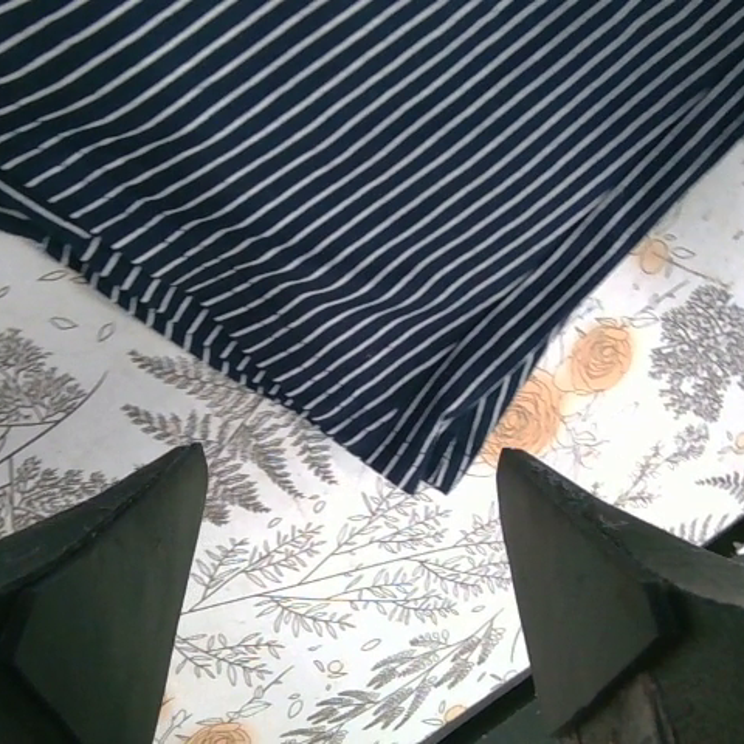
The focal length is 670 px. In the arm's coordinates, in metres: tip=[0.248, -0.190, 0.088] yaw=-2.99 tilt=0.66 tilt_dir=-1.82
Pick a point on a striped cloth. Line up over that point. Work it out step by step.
Striped cloth: pixel (347, 182)
Spot straight below the gripper: (286, 378)
Gap right in the image ≈ 0.019 m
Gap up in the image ≈ 0.061 m
Image right, in the arm's axes = (cos(yaw), sin(yaw)) = (cos(-2.99), sin(-2.99)) = (-0.989, -0.151)
Image up, in the arm's axes = (-sin(yaw), cos(yaw)) = (0.151, -0.989)
Move = gap right × image right + gap up × image up = 0.019 × (-0.989, -0.151) + 0.061 × (0.151, -0.989) = (-0.010, -0.063) m
Goal = tip + move = (0.248, -0.190) + (-0.010, -0.063) = (0.238, -0.253) m
Length of the move = √((-0.010)² + (-0.063)²) = 0.064 m
Lined up already (within 0.02 m)? 0.064 ≥ 0.02, so no
